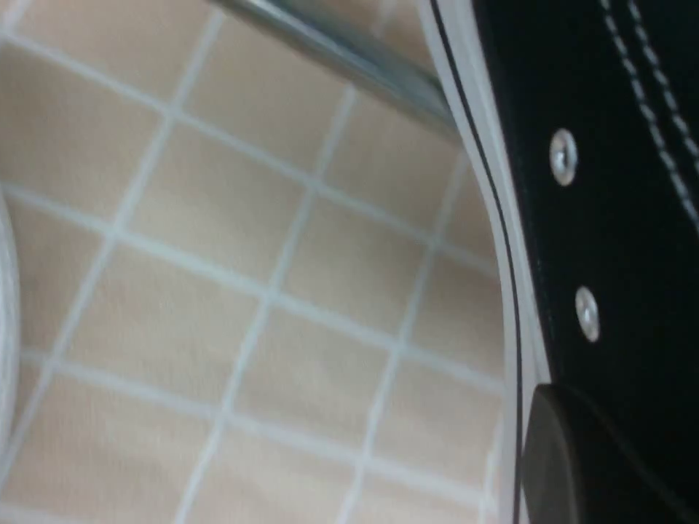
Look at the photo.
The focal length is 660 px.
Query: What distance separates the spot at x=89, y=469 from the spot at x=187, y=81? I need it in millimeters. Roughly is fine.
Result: Roughly 115 mm
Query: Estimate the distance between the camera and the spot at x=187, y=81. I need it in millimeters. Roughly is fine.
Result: Roughly 198 mm
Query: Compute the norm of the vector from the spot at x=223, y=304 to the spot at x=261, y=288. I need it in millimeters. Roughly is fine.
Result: Roughly 13 mm
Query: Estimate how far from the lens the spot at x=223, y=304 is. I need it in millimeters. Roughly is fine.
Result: Roughly 196 mm
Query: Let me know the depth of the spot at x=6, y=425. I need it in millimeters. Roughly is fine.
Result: Roughly 160 mm
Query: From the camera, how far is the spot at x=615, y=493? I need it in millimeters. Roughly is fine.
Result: Roughly 86 mm
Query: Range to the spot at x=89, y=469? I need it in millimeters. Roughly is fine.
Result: Roughly 177 mm
